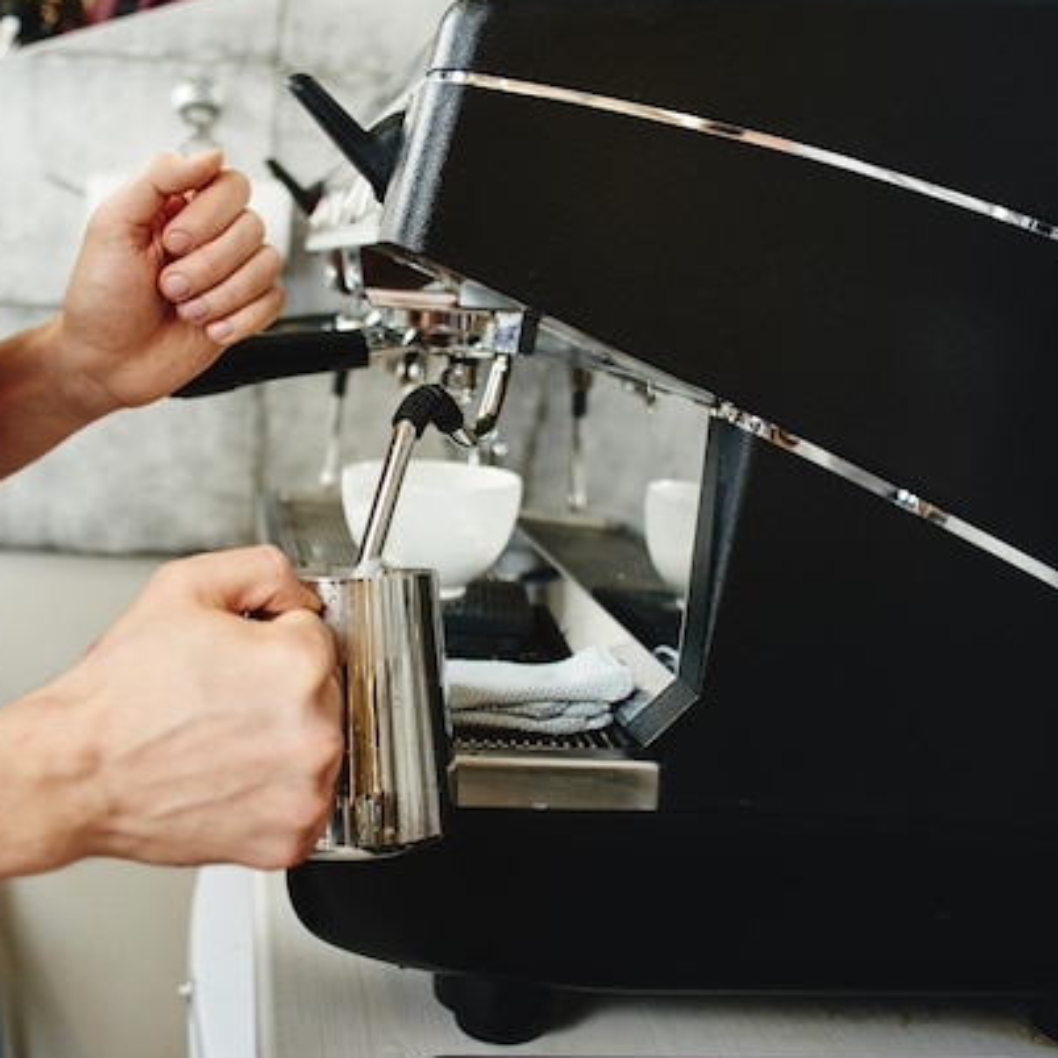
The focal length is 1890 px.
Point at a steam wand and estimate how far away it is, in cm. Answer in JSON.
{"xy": [398, 464], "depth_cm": 82.1}
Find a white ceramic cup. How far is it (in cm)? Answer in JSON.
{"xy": [438, 517], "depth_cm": 111.8}
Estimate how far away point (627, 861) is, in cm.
87.8
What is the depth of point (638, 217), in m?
0.805
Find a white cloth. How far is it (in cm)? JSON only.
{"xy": [538, 693], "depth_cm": 92.1}
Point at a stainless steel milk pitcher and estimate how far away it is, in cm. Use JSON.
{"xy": [388, 711], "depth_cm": 79.2}
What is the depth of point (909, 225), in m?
0.801
